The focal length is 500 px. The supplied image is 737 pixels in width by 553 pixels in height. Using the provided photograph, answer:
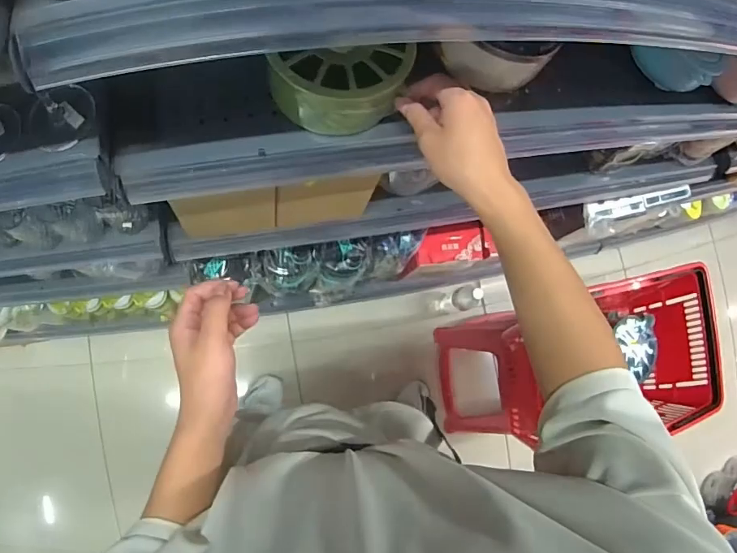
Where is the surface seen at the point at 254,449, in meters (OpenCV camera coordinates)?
(-0.115, 0.187, 0.503)

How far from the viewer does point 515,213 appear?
0.392m

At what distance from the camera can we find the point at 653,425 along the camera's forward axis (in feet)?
1.111

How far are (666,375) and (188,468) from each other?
989mm

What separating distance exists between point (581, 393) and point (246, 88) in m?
0.435

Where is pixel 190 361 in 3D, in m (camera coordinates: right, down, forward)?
(-0.148, 0.075, 0.402)

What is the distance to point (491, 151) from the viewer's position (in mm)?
408

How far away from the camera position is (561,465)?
15.18 inches

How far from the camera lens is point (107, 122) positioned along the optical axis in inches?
17.32

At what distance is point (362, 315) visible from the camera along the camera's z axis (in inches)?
55.86

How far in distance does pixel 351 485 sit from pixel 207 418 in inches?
5.26

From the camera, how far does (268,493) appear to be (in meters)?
0.351

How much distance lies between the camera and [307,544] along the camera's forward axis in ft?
0.926

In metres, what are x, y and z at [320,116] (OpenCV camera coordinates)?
(-0.046, -0.159, 0.481)

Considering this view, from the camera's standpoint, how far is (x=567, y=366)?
0.390m
